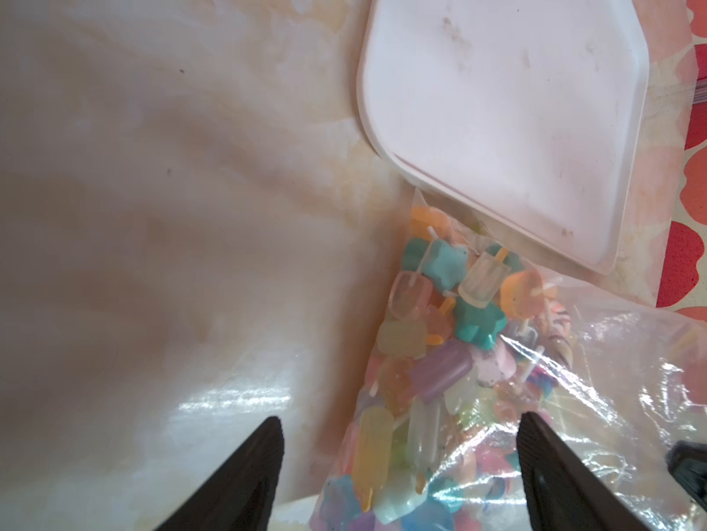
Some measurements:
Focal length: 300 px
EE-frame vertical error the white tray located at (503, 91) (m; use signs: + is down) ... -0.09
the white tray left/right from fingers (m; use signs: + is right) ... 0.08
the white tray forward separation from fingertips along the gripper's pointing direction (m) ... 0.18
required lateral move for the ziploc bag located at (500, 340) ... right
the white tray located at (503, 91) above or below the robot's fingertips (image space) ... above
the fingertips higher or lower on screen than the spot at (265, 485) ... higher
